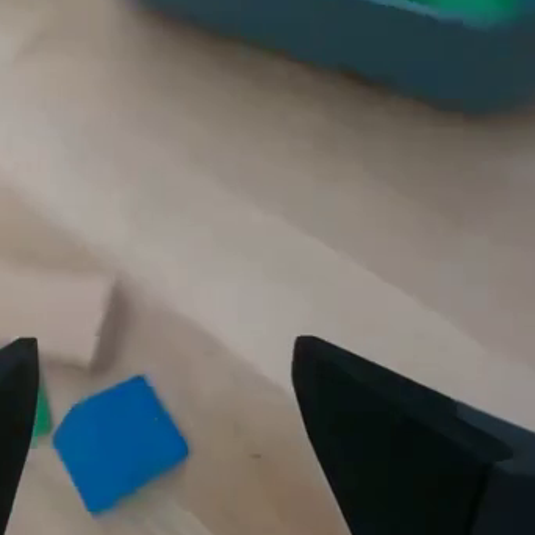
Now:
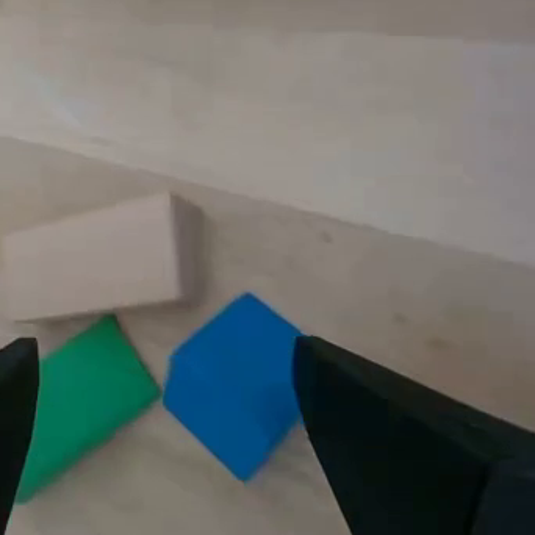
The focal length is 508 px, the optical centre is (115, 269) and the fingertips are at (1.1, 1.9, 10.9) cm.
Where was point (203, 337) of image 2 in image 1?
[98, 399]
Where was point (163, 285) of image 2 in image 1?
[82, 351]
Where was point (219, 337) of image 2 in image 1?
[110, 404]
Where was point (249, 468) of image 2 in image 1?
[101, 504]
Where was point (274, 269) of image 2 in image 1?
[167, 364]
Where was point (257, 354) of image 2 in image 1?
[133, 425]
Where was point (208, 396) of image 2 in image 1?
[88, 447]
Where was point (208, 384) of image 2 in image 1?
[91, 438]
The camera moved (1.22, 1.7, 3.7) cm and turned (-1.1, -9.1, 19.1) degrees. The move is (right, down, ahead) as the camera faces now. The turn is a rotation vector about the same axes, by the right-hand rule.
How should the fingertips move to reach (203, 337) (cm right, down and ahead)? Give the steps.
In image 1: (98, 399)
Lens distortion: small
Corrected for the turn = (98, 399) rotated by (1.1, 9.1, -19.1) degrees = (220, 376)
Shift in y = 376 - 337 = 39 px
Pixels from centre = 376 - 269 = 107 px
Depth = (focal length · move down - pixels from centre · move ahead) / shift = (508 · 1.7 - 107 · 3.7) / 39 = (863.6 - 395.9) / 39 = 467.7 / 39 = 12.0 cm
Right of the camera = (x - centre x) · depth / focal length = (203 - 115) · 12.0 / 508 = 2.1 cm
Down from the camera = (y - centre y) · depth / focal length = (337 - 269) · 12.0 / 508 = 1.6 cm
Offset = (right, down, depth) - fingertips = (2.1, 1.6, 12.0) - (1.1, 1.9, 10.9) = (1.0, -0.3, 1.1) cm
Is that point where the fingertips would close? maybe
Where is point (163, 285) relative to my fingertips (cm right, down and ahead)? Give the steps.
In image 1: (82, 351)
Lens distortion: small
Corrected for the turn = (82, 351) rotated by (1.1, 9.1, -19.1) degrees = (189, 335)
Shift in y = 335 - 285 = 50 px
Pixels from centre = 335 - 269 = 66 px
Depth = (focal length · move down - pixels from centre · move ahead) / shift = (508 · 1.7 - 66 · 3.7) / 50 = (863.6 - 244.2) / 50 = 619.4 / 50 = 12.4 cm
Right of the camera = (x - centre x) · depth / focal length = (163 - 115) · 12.4 / 508 = 1.2 cm
Down from the camera = (y - centre y) · depth / focal length = (285 - 269) · 12.4 / 508 = 0.4 cm
Offset = (right, down, depth) - fingertips = (1.2, 0.4, 12.4) - (1.1, 1.9, 10.9) = (0.1, -1.5, 1.5) cm
Is that point where the fingertips would close? no
